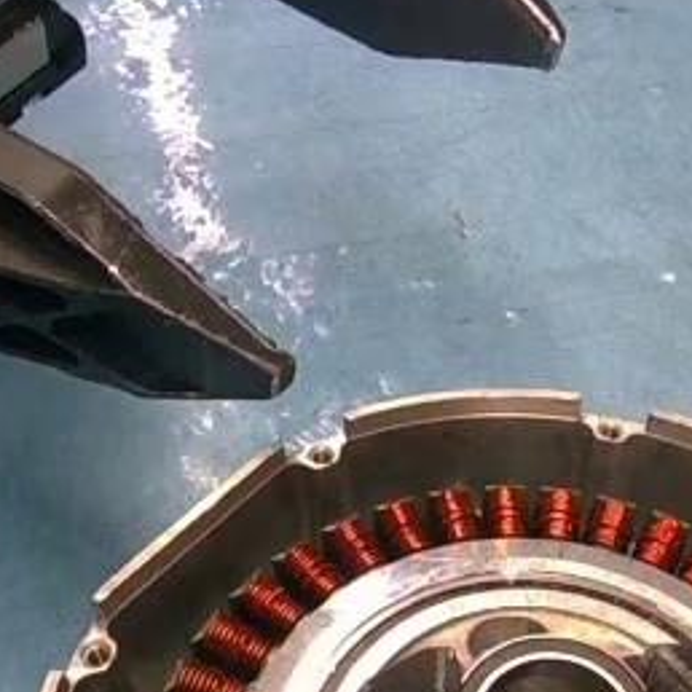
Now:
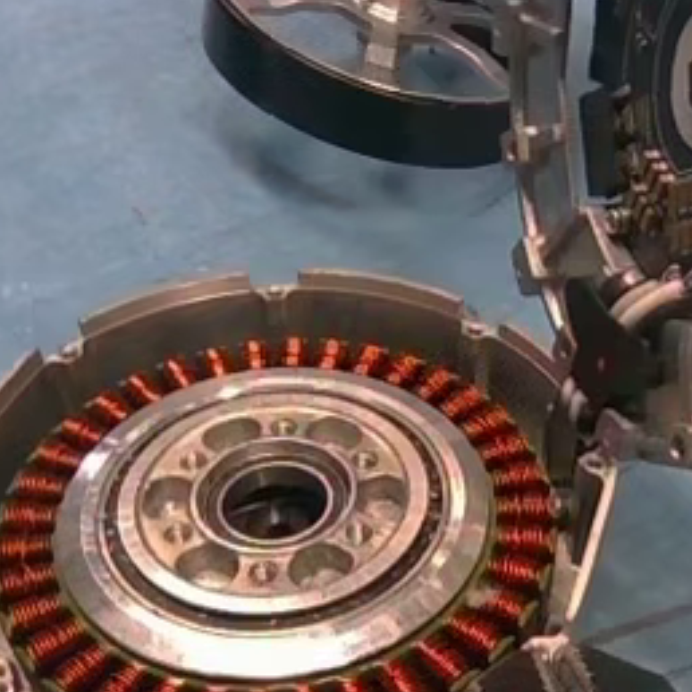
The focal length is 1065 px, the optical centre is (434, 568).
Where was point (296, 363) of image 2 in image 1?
[611, 543]
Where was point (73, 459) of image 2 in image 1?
[290, 610]
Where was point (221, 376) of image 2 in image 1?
[509, 539]
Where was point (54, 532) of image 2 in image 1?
out of view
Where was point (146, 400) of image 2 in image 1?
[405, 548]
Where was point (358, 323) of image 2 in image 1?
out of view
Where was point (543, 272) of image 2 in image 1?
out of view
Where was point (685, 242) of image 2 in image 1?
out of view
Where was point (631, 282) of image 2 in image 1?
out of view
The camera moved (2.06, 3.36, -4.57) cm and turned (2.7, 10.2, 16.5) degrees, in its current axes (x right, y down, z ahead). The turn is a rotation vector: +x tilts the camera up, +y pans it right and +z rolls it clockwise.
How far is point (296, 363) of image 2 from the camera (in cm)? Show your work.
Match in image 1: (611, 543)
Lens distortion: small
Corrected for the turn = (611, 543) rotated by (-2.7, -10.2, -16.5) degrees = (415, 571)
Shift in y = 571 - 363 = 208 px
Pixels from centre = 571 - 568 = 3 px
Depth = (focal length × move down - pixels from centre × move ahead) / shift = (1065 × 3.36 - 3 × (-4.57)) / 208 = (3578.4 - (-13.71)) / 208 = 3592.11 / 208 = 17.3 cm
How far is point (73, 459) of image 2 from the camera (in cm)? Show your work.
Match in image 1: (290, 610)
Lens distortion: small
Corrected for the turn = (290, 610) rotated by (-2.7, -10.2, -16.5) degrees = (118, 731)
Shift in y = 731 - 459 = 272 px
Pixels from centre = 731 - 568 = 163 px
Depth = (focal length × move down - pixels from centre × move ahead) / shift = (1065 × 3.36 - 163 × (-4.57)) / 272 = (3578.4 - (-744.91)) / 272 = 4323.31 / 272 = 15.9 cm
